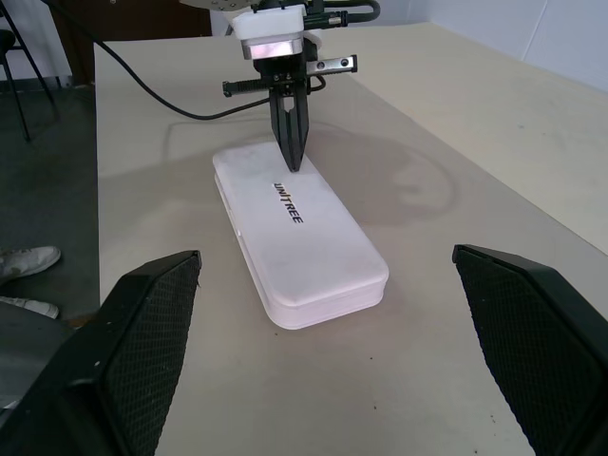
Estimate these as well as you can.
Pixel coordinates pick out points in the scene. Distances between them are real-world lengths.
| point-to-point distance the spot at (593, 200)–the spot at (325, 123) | 11 inches. |
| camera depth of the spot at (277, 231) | 10 inches. |
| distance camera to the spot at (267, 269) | 9 inches. |
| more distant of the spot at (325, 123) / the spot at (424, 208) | The spot at (325, 123). |
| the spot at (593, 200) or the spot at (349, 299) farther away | The spot at (593, 200). |
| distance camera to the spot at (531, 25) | 27 inches. |
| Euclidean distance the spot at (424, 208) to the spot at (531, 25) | 23 inches. |
